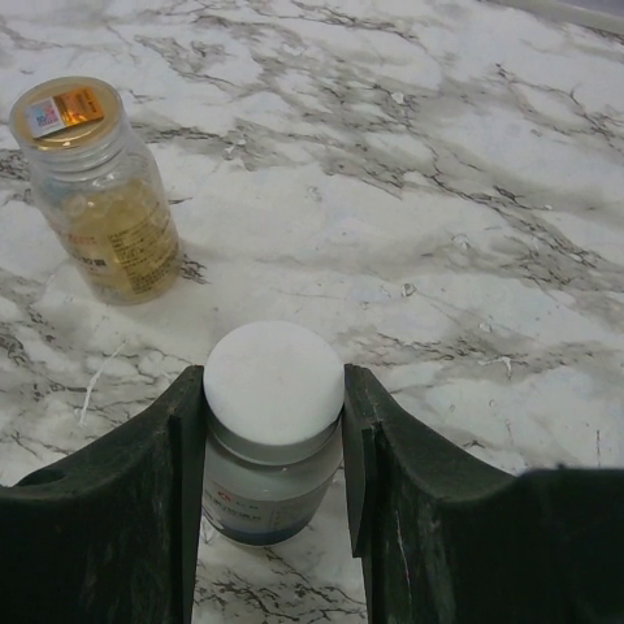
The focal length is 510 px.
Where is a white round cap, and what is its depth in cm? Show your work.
Position in the image: (274, 377)
Edges: (274, 321), (274, 463)
Span in pixels = 463 - 321 = 142 px
Physical span ~ 3.9 cm
Distance = focal length * physical span / span in pixels = 510 * 3.9 / 142 = 14.0 cm
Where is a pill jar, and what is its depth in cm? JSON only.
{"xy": [95, 176], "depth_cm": 18.5}
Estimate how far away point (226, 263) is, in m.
0.264
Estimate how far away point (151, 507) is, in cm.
7.5
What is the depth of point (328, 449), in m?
0.140
